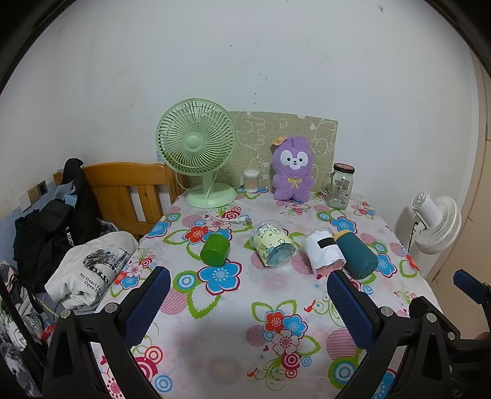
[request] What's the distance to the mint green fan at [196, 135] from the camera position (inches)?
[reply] Somewhere near 16.9 in.
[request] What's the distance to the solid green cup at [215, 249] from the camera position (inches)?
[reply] Somewhere near 13.7 in.
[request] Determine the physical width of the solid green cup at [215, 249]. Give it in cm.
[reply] It's about 4.8 cm across.
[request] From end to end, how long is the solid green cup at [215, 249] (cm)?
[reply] Probably 6.8 cm.
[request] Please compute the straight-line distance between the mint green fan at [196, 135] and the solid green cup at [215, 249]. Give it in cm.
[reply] That's roughly 28.5 cm.
